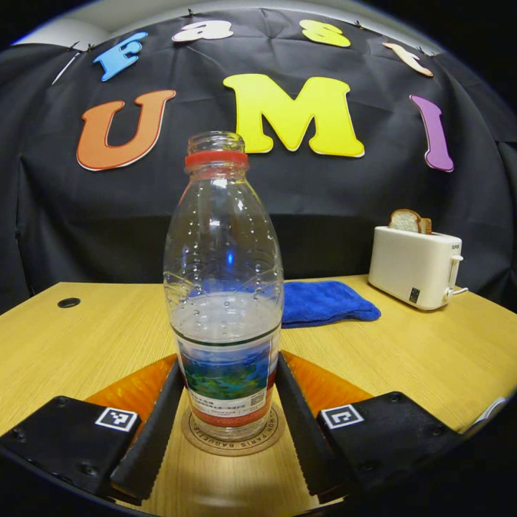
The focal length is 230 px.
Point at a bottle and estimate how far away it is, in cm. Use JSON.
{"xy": [222, 253], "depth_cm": 8.6}
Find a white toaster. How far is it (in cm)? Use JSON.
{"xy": [416, 259], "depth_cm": 31.0}
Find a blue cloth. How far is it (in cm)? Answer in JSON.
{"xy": [321, 302], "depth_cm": 35.3}
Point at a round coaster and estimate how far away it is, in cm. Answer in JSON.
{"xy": [193, 433], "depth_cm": 12.5}
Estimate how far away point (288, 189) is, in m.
0.450
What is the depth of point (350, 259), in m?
0.500
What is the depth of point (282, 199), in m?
0.455
